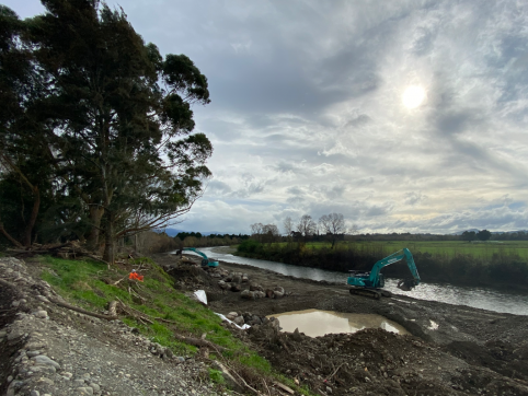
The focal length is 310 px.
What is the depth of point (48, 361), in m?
3.55
